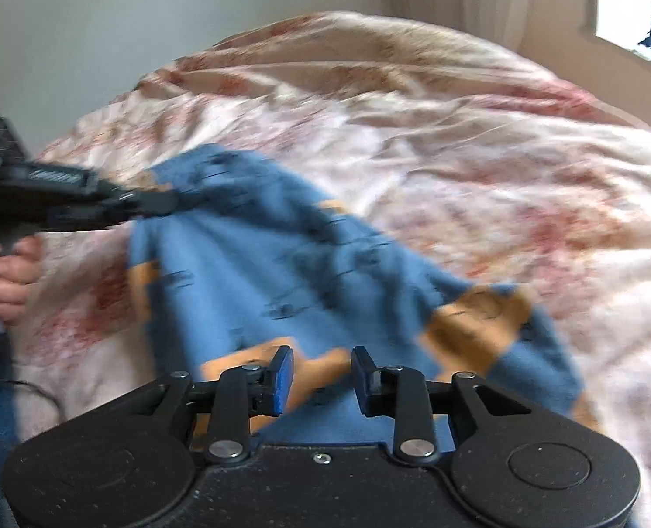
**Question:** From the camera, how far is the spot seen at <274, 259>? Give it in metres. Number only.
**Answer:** 0.220

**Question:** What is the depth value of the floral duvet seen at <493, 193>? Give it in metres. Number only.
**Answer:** 0.232

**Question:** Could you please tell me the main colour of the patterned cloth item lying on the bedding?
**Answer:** It is mainly blue.

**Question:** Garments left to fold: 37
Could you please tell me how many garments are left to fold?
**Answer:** 37 garments

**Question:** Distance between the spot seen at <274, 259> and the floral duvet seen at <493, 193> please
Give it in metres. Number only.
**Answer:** 0.177

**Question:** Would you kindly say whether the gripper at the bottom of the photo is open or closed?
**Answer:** The gripper is open.

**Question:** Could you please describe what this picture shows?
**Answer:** A patterned cloth item lies on floral bedding in front of a black gripper, while another black device reaches in from the left near a person's hand.

